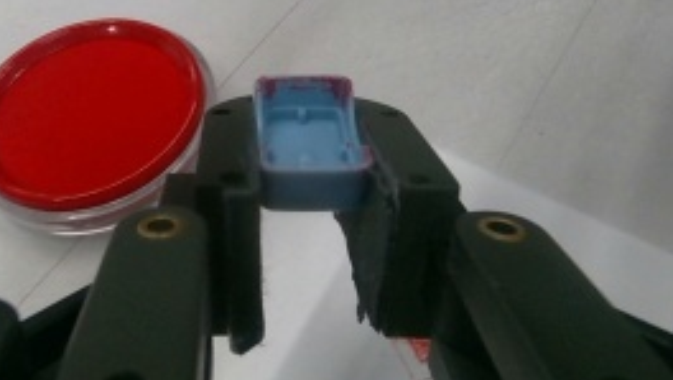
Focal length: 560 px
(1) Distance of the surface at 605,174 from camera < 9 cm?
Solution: no
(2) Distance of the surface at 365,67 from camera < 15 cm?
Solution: no
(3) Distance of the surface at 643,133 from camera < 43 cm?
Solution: yes
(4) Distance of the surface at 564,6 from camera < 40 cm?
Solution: yes
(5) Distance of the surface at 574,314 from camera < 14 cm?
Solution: yes
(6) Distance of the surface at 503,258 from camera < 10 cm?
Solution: yes
